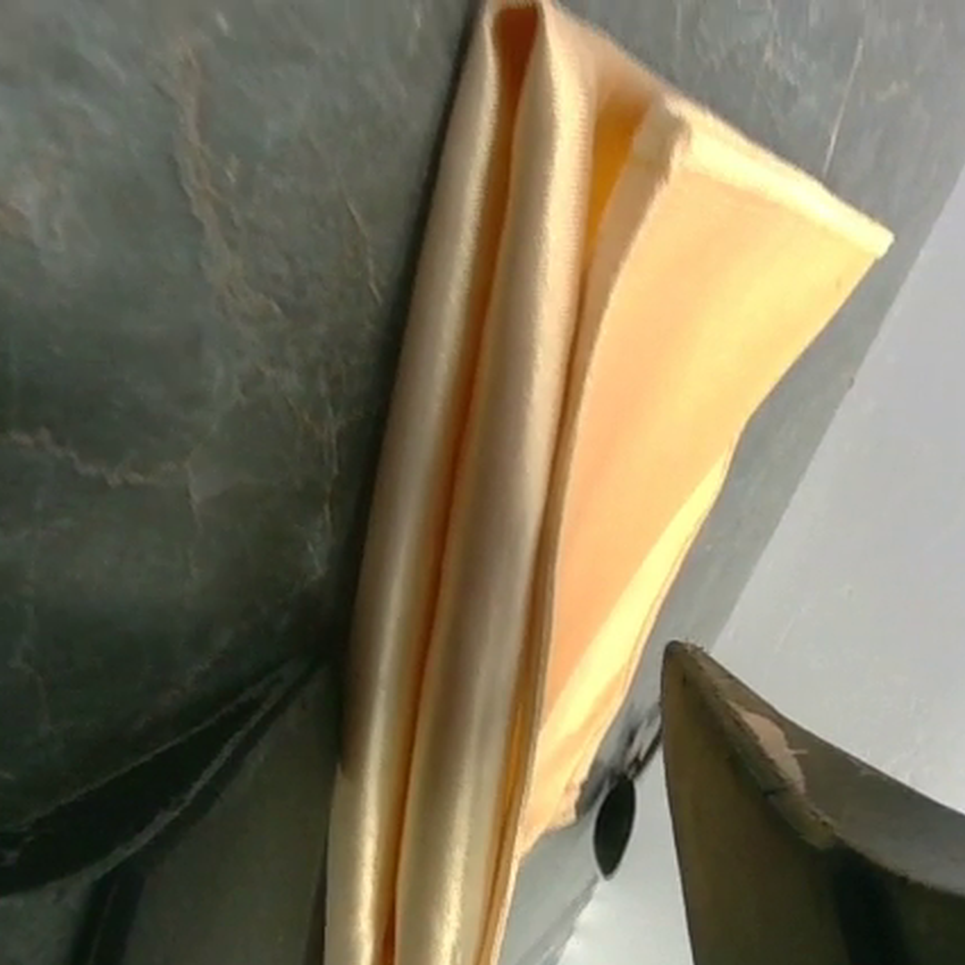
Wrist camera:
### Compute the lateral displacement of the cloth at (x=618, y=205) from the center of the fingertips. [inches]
0.7 in right

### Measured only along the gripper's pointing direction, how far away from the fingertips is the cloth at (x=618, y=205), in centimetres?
around 3.2 cm

